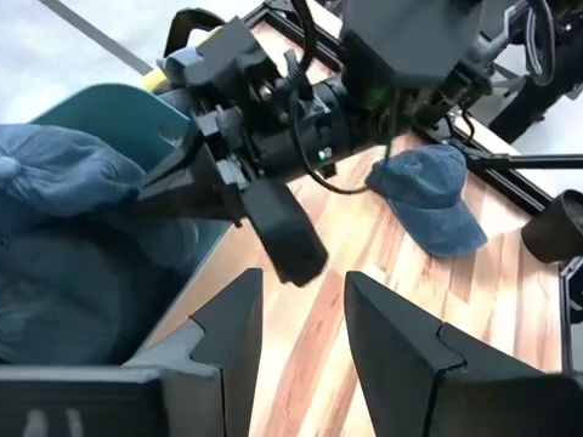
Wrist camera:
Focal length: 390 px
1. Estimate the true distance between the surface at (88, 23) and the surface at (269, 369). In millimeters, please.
1841 millimeters
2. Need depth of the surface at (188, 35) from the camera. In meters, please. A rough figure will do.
0.62 meters
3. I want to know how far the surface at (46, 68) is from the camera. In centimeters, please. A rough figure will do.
148 centimeters
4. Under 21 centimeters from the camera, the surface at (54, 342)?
No
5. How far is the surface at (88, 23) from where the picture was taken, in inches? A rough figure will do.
66 inches
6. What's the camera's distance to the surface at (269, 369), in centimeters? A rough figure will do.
42 centimeters
